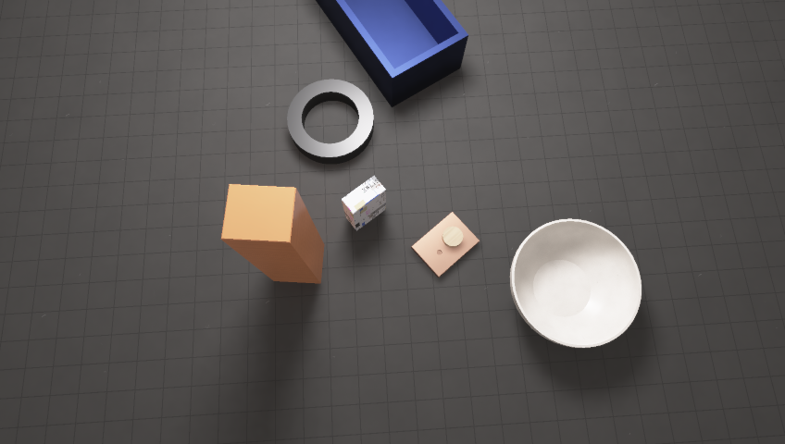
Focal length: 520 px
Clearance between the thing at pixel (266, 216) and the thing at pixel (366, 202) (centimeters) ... 4.3
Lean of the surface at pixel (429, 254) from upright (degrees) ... 90
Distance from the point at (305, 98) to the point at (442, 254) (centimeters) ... 27.6
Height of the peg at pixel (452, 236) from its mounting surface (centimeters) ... 0.8
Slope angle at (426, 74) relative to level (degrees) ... 90
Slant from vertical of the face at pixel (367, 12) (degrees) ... 90
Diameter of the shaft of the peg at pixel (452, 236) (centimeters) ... 2.6
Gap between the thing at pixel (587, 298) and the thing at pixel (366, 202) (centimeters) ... 16.8
